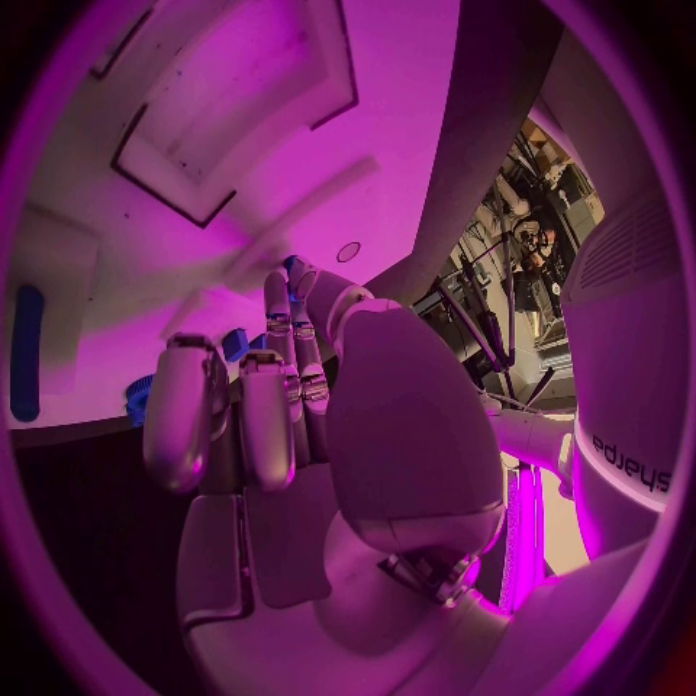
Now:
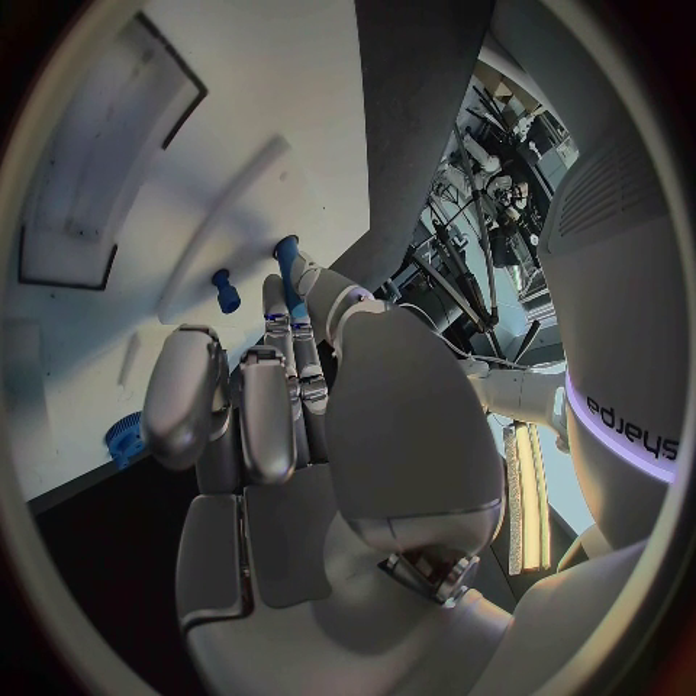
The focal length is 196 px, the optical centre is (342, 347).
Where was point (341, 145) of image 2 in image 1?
[410, 177]
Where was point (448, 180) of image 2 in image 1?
[477, 217]
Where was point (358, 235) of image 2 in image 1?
[400, 257]
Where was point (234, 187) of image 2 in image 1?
[328, 188]
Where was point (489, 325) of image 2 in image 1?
[505, 365]
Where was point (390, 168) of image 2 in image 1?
[440, 203]
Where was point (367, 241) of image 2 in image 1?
[405, 265]
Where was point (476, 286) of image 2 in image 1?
[496, 325]
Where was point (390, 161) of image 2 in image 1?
[441, 197]
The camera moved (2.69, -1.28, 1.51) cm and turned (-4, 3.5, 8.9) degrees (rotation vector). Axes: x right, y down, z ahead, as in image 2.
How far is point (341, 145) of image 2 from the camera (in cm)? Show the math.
In image 1: (410, 177)
Lens distortion: too large to triangulate
Estimated depth ≈ 9.7 cm
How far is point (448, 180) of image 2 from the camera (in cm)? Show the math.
In image 1: (477, 217)
Lens distortion: too large to triangulate
Estimated depth ≈ 186.5 cm
